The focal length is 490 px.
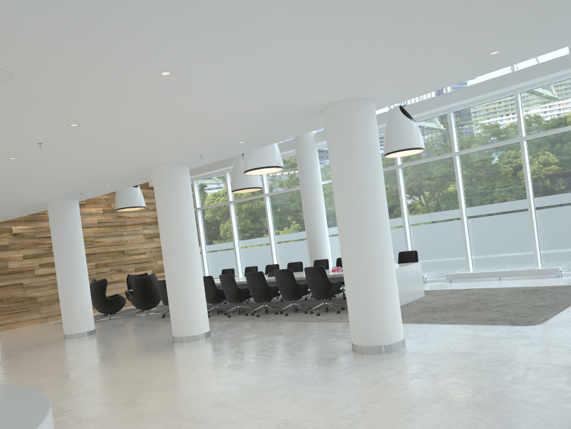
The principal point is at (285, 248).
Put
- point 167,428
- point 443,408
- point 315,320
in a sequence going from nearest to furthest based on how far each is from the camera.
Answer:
point 443,408
point 167,428
point 315,320

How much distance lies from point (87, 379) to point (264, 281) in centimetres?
451

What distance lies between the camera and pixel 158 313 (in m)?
13.7

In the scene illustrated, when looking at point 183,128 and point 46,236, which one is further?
point 46,236

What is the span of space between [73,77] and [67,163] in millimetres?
3606

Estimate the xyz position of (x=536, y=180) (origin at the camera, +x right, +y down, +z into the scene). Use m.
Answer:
(5.70, -1.56, 11.24)

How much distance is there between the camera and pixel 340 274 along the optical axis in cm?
988

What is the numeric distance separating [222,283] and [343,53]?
7382mm

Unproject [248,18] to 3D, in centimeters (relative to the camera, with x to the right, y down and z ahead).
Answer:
(-26, -165, 355)

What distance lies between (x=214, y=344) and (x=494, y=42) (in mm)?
5741

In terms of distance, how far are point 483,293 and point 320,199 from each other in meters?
5.95

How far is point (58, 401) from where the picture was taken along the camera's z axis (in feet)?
18.6

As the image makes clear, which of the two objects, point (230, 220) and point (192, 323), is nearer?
point (192, 323)

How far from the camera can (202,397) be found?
16.7 ft

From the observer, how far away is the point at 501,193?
1178 centimetres

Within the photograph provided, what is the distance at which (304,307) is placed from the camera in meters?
11.1

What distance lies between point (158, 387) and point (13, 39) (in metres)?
3.85

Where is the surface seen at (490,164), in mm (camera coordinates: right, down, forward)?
(4934, -2021, 11874)

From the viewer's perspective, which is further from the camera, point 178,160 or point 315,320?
point 315,320

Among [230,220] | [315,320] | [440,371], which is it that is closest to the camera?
[440,371]

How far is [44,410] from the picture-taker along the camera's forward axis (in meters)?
1.73

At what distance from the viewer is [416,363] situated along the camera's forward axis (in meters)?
5.38

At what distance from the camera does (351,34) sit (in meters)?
4.06
